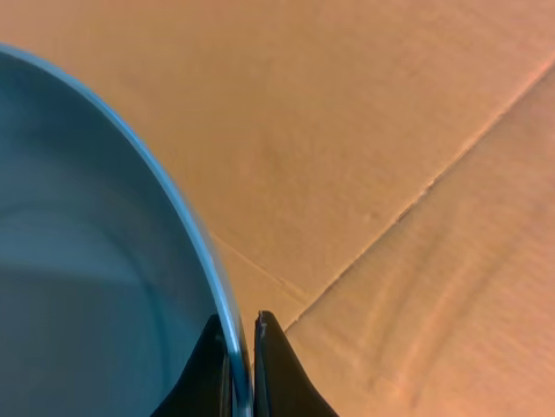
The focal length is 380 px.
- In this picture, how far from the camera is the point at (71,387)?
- Around 13.9 centimeters.
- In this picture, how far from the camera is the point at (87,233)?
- Around 13.4 centimeters.
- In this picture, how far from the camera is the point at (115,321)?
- Around 13.5 centimeters.
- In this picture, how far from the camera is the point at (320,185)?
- Around 23.6 centimeters.
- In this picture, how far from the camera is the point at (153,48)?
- Around 23.2 centimeters.
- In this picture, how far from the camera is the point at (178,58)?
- Around 23.0 centimeters.
